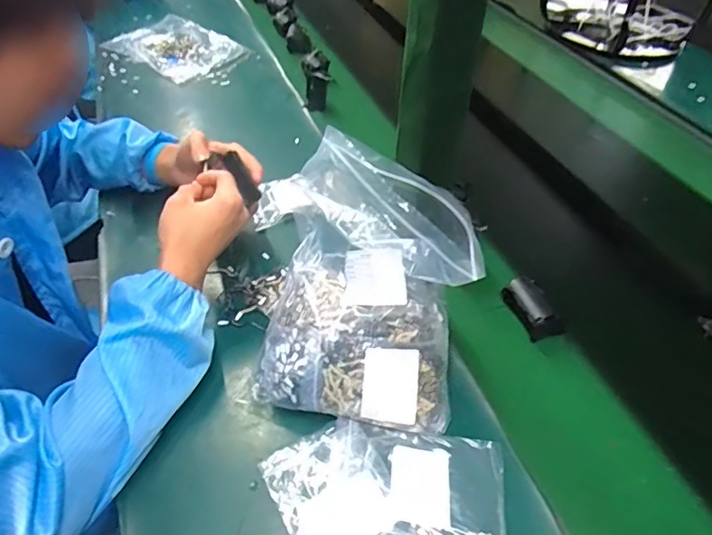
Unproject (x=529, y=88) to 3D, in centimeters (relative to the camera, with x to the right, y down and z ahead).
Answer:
(41.1, -42.4, 124.0)

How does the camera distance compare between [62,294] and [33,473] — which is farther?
[62,294]

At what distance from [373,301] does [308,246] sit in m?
0.094

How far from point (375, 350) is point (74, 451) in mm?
259

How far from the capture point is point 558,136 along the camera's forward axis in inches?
47.66

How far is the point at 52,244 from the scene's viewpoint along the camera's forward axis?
61.3 centimetres

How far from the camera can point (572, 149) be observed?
3.932 feet

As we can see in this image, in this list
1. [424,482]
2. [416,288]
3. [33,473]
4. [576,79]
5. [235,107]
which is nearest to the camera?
[33,473]

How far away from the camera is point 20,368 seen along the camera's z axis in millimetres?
522

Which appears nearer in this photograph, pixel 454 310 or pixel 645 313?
pixel 454 310

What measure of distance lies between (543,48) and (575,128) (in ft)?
0.666

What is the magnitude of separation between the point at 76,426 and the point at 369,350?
0.251 meters

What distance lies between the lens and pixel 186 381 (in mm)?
491

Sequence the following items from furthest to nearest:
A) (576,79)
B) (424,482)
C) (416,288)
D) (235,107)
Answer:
(576,79) > (235,107) > (416,288) > (424,482)

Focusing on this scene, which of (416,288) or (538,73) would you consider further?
(538,73)

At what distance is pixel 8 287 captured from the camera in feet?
1.720

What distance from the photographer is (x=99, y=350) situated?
459 millimetres

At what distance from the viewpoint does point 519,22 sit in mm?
1257

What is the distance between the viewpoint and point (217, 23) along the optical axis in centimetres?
112.7

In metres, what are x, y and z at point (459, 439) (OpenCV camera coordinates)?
(0.096, 0.160, 0.487)

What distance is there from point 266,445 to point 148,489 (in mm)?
105

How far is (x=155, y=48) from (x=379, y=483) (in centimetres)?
96.4

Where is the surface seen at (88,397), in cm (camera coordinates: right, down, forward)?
(-22.5, 10.9, 44.1)
